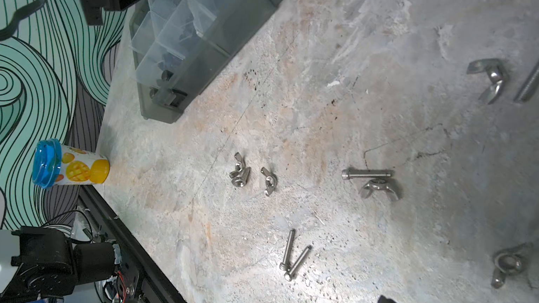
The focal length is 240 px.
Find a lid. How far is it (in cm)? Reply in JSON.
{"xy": [48, 149], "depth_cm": 45.4}
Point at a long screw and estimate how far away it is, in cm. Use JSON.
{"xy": [290, 241], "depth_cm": 22.3}
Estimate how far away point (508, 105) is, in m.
0.14
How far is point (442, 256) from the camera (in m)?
0.16
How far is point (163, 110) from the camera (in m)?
0.35
